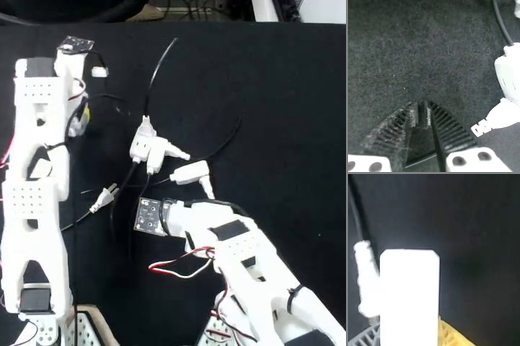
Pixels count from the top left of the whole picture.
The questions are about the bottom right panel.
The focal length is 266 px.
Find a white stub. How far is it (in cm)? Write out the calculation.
Location: (364, 272)
Endpoints: (364, 240), (370, 318)
Span in pixels = √((370 - 364)² + (318 - 240)²) = 78 px
Actual span ≈ 4.1 cm
Depth = focal length × actual span / span in pixels = 266 × 4.1 / 78 = 14.0 cm
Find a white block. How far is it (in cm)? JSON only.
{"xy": [410, 299], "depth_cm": 10.4}
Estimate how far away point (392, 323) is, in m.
0.106
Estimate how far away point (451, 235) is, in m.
0.137
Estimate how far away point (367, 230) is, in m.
0.137
